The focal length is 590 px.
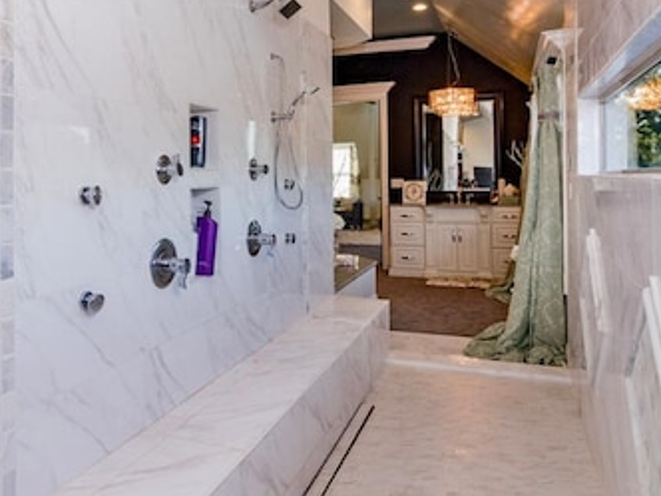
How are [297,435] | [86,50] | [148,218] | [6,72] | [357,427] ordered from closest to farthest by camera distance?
[6,72]
[86,50]
[148,218]
[297,435]
[357,427]

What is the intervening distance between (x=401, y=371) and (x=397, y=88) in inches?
177

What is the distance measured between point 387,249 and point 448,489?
4.87 metres

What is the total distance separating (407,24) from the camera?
669 cm

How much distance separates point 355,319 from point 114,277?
75.5 inches

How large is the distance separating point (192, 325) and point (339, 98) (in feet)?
19.2

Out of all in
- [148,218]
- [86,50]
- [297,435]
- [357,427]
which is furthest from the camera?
[357,427]

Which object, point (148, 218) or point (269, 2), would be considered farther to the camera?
point (269, 2)

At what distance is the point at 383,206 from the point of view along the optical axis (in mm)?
7423

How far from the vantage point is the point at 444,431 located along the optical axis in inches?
121

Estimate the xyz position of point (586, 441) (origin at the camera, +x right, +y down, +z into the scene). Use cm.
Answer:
(114, 86, 300)

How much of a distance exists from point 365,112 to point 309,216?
455 cm

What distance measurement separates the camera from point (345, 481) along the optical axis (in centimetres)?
256

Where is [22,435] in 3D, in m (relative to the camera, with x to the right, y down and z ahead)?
(-0.78, 0.47, 1.47)

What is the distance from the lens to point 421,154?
7415mm

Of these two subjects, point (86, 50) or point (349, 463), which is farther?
point (349, 463)

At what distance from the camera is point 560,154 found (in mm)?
3919

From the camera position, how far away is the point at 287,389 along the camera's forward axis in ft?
7.94

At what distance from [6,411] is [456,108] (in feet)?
18.8

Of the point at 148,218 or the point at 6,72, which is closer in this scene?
the point at 6,72

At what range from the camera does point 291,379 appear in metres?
2.53

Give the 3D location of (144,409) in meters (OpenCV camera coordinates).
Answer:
(-0.63, 0.54, 1.99)

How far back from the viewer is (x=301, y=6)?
3.10 meters
